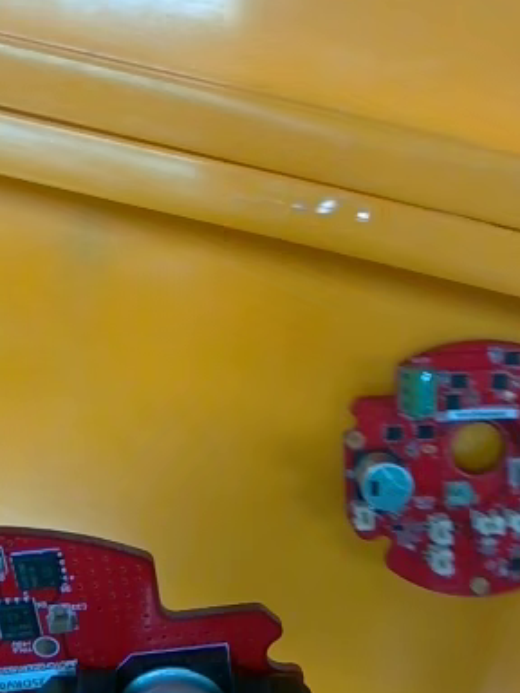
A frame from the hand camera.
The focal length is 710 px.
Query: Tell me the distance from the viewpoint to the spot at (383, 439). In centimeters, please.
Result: It's roughly 25.2 cm from the lens.
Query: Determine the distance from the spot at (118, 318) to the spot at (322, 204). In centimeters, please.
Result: Looks like 9.9 cm.
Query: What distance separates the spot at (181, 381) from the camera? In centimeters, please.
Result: The spot at (181, 381) sits about 25.2 cm away.
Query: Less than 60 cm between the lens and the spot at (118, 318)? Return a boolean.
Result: True
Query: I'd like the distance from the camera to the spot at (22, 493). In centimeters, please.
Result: 26.3 cm, roughly.
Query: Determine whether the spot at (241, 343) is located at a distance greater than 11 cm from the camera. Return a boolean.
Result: True
